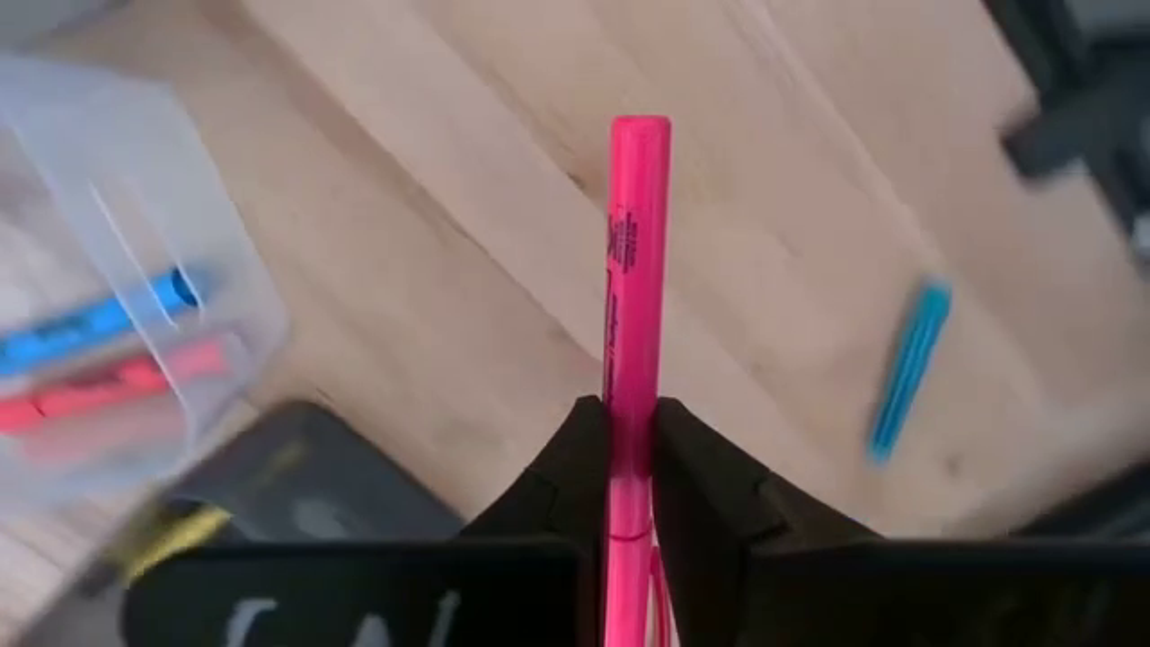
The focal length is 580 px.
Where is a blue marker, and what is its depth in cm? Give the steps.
Location: (931, 308)
Edges: (871, 458), (941, 283)
Size in the image = √((941 − 871)² + (458 − 283)²) = 188 px
Actual size ≈ 8.6 cm
Depth = focal length × actual size / size in the image = 580 × 8.6 / 188 = 26.5 cm
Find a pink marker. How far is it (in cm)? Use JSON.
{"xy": [640, 133], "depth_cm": 8.8}
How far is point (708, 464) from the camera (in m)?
0.08
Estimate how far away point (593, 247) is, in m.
0.24
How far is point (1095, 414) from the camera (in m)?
0.27
